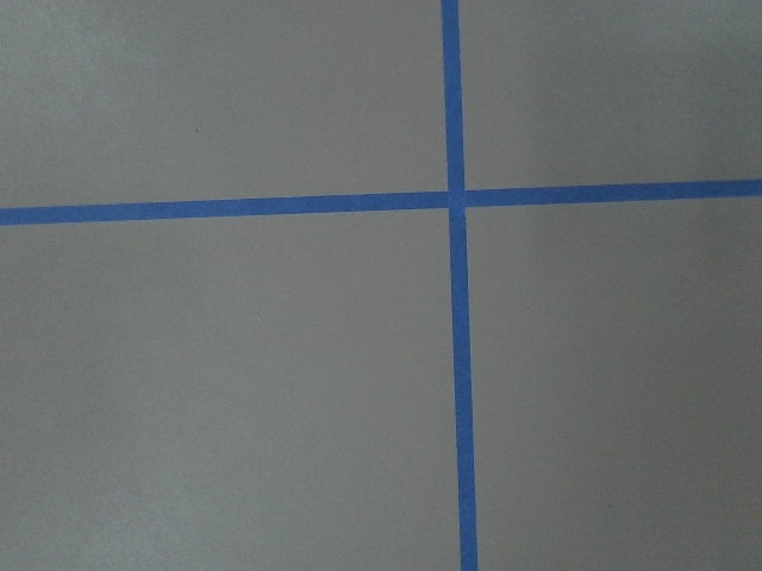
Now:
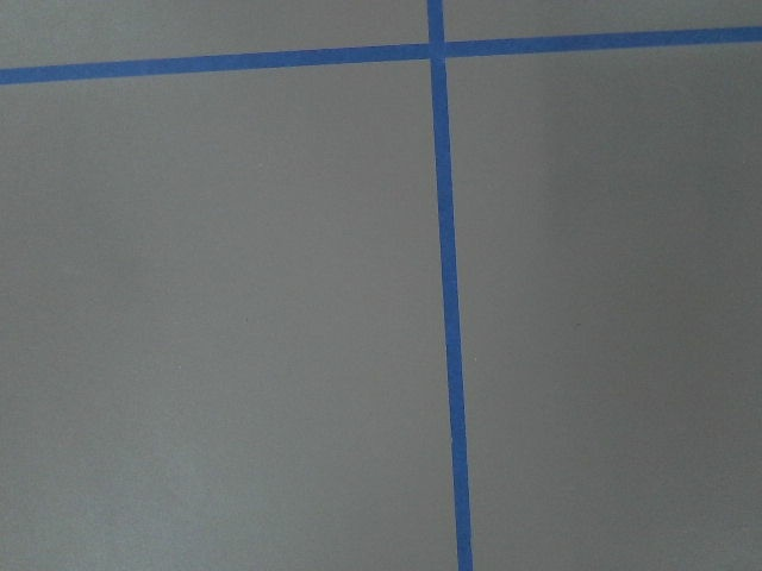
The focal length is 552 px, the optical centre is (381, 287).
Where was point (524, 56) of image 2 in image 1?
[548, 206]
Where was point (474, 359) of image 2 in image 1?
[488, 532]
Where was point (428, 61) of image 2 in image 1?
[447, 209]
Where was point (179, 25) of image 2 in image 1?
[179, 167]
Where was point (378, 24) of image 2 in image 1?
[390, 170]
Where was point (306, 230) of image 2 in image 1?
[308, 386]
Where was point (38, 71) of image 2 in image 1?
[29, 213]
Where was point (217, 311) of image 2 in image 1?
[209, 471]
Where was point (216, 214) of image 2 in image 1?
[211, 367]
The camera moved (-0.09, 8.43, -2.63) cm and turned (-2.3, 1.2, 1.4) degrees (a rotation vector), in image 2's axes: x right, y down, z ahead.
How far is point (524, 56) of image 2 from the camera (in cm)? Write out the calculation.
Match in image 1: (548, 206)
Lens distortion: small
With the camera's turn undone = (548, 206) rotated by (2.3, -1.2, -1.4) degrees = (534, 180)
Parallax in y = 180 − 56 = 124 px
Pixels from centre = 180 − 287 = -107 px
Depth = (focal length × move down − pixels from centre × move ahead) ÷ parallax = (552 × 8.43 − (-107) × (-2.63)) ÷ 124 = (4653.36 − 281.41) ÷ 124 = 4371.95 ÷ 124 = 35.3 cm
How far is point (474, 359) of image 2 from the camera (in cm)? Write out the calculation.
Match in image 1: (488, 532)
Lens distortion: small
With the camera's turn undone = (488, 532) rotated by (2.3, -1.2, -1.4) degrees = (480, 503)
Parallax in y = 503 − 359 = 144 px
Pixels from centre = 503 − 287 = 216 px
Depth = (focal length × move down − pixels from centre × move ahead) ÷ parallax = (552 × 8.43 − 216 × (-2.63)) ÷ 144 = (4653.36 − (-568.08)) ÷ 144 = 5221.44 ÷ 144 = 36.3 cm
